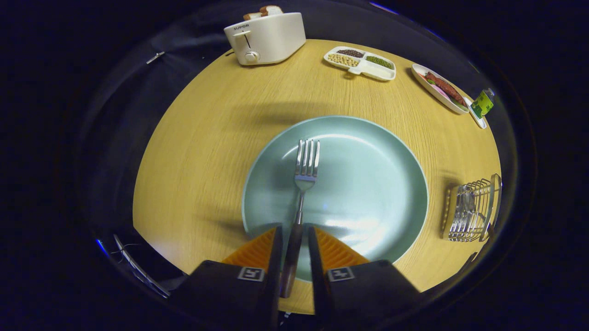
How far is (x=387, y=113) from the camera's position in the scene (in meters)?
0.188

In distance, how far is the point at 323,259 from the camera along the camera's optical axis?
8.6cm

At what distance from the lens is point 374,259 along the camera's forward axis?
0.122m

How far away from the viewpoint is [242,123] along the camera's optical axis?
0.209 m

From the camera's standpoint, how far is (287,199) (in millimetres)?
162

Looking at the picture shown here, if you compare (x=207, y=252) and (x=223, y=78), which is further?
(x=223, y=78)

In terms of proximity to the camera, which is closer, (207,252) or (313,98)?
(207,252)

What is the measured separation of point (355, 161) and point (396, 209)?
8.3 centimetres

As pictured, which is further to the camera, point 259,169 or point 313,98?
point 313,98

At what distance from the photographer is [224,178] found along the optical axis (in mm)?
187

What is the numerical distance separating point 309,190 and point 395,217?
10.7 cm

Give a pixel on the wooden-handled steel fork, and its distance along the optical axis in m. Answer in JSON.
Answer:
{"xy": [301, 184], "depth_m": 0.163}

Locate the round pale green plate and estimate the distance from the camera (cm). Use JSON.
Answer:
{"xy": [368, 138], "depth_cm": 16.7}

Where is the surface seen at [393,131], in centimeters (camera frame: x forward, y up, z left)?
(17.8, 6.6, -13.6)

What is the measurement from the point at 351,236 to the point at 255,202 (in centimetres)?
11.2

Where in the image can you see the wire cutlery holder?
[471, 209]

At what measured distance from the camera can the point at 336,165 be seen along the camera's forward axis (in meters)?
0.169

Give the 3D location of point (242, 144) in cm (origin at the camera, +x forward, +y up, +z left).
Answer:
(19.8, 4.4, 7.8)

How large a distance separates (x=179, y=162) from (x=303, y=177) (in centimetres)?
22.1

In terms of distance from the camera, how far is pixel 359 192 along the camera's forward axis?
15.6 cm
